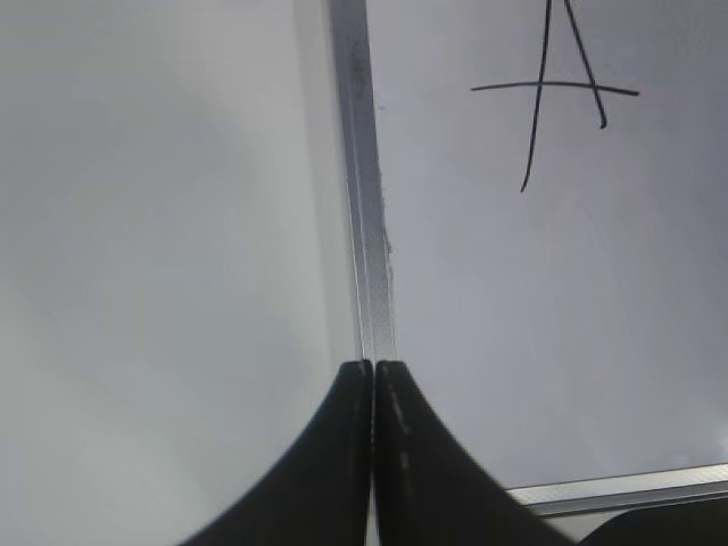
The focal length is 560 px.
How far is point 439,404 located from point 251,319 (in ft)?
0.362

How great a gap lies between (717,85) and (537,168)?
9.7 centimetres

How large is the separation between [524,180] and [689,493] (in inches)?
7.95

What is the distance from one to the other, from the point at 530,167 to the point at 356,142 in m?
0.088

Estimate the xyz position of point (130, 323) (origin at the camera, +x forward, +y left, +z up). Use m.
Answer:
(0.292, 0.121, -0.036)

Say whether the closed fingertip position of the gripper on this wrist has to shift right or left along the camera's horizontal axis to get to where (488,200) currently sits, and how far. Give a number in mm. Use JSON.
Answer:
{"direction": "right", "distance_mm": 60}

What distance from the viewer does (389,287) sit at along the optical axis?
0.952ft

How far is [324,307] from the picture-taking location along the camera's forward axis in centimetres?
29.6

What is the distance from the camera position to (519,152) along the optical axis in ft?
0.922

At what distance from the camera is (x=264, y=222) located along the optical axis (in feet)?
0.945

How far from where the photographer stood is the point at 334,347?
0.300 metres

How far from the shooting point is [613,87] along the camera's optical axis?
277mm

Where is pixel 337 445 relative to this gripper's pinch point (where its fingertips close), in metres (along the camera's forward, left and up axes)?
(-0.037, 0.007, 0.007)

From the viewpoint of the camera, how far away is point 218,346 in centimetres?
29.7

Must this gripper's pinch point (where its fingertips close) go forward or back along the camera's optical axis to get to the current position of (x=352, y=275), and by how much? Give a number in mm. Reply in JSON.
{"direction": "forward", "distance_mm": 173}

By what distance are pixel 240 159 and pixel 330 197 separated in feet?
0.160

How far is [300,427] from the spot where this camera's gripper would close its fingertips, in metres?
0.200

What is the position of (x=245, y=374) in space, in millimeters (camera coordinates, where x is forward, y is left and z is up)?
(300, 64, -65)

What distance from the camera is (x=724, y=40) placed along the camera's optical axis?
0.276 meters

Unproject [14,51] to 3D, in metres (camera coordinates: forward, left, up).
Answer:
(0.266, 0.165, 0.096)

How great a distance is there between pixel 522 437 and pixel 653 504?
0.086 meters

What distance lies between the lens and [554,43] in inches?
10.72
